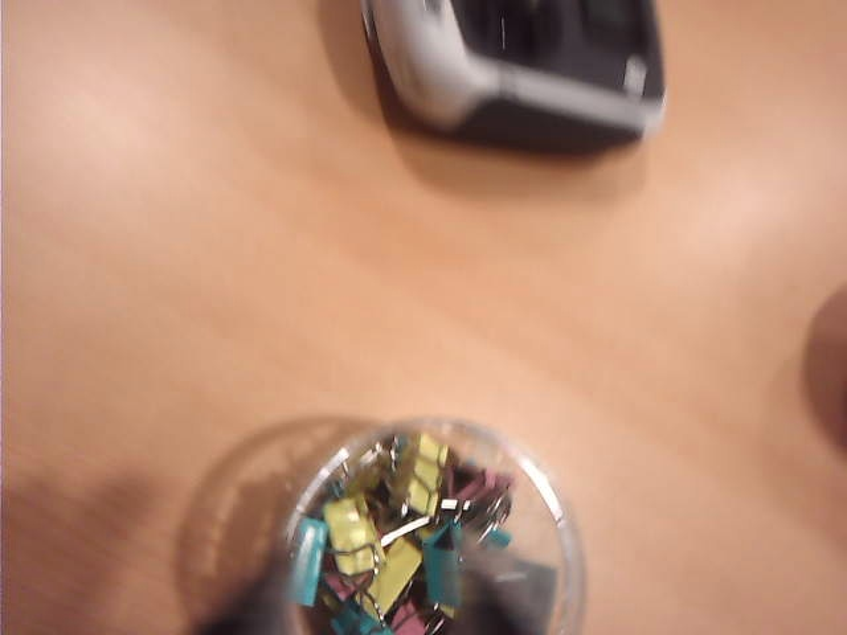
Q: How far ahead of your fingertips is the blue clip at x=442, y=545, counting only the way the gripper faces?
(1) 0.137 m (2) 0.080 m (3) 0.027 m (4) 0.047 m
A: 2
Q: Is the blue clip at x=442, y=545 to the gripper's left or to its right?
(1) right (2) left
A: 1
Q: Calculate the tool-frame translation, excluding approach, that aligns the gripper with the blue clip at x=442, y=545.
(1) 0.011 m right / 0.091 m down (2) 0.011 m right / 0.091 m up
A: 1
